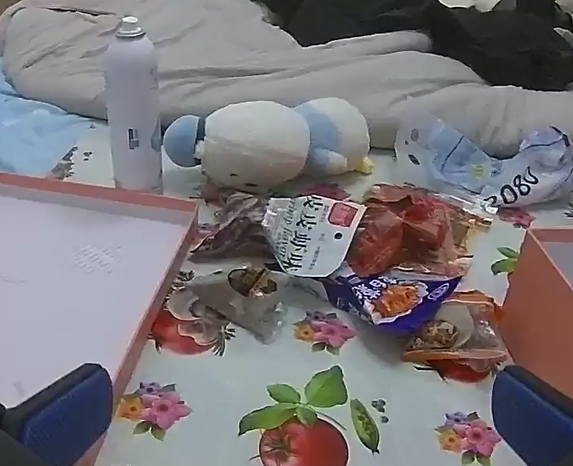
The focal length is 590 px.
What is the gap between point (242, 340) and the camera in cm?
52.9

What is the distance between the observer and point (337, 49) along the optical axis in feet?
3.18

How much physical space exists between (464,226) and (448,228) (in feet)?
0.09

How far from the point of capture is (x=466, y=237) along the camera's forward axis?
69.9 cm

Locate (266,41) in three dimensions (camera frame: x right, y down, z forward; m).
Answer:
(-0.038, -0.355, 1.052)

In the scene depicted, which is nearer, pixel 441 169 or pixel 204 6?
pixel 441 169

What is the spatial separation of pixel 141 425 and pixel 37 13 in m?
1.02

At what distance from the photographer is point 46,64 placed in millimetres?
973

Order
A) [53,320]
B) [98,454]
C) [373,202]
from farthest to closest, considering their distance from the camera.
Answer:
[373,202] → [53,320] → [98,454]

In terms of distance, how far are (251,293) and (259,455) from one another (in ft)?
0.54

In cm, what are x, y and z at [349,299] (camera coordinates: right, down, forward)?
(6.1, 6.4, 56.5)

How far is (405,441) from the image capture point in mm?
442

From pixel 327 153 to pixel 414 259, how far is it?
18.8cm

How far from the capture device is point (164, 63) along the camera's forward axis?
0.96 meters

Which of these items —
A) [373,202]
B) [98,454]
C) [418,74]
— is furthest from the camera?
[418,74]

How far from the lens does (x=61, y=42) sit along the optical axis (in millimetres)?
1032

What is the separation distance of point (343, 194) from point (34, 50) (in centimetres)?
68.5

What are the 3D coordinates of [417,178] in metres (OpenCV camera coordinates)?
(0.178, -0.074, 0.783)

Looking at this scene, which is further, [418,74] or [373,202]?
[418,74]

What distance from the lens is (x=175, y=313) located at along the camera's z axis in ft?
1.81

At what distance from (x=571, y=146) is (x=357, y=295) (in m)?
0.50

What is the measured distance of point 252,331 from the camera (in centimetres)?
54.0

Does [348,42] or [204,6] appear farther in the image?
[204,6]
